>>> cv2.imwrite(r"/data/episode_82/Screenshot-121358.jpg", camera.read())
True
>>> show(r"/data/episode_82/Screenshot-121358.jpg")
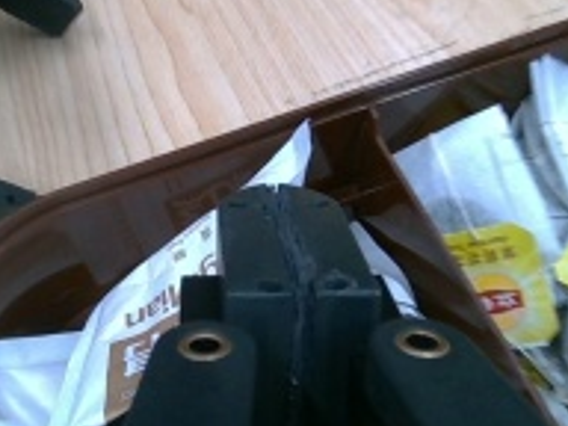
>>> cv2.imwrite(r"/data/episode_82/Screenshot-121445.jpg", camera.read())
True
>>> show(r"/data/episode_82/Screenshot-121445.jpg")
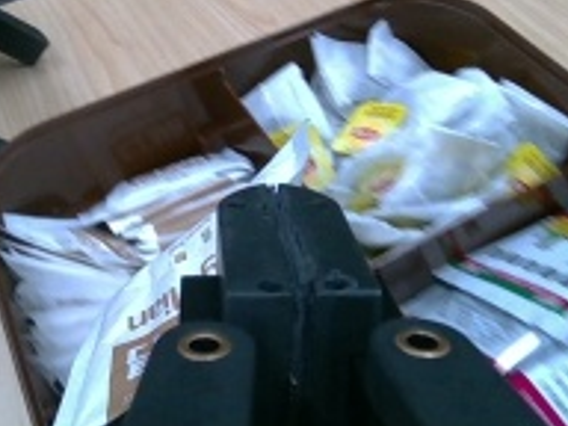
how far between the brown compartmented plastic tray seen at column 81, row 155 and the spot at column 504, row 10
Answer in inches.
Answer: 11.2
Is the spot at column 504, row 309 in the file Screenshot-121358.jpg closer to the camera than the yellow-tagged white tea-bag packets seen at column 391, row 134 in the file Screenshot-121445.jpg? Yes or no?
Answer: Yes.
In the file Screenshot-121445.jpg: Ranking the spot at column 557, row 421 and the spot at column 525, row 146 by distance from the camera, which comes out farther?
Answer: spot at column 525, row 146
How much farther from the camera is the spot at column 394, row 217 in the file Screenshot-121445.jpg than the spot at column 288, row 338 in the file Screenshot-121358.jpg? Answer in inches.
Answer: 7.3
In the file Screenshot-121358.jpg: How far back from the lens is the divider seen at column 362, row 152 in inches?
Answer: 7.3
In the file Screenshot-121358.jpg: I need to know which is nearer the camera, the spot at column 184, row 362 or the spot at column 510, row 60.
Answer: spot at column 184, row 362
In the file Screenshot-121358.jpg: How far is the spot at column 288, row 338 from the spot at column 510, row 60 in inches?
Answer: 5.2
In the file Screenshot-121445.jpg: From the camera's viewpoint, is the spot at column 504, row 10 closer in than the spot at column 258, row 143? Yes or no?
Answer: No.
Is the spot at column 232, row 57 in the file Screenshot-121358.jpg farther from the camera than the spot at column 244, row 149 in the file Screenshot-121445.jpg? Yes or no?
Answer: No.
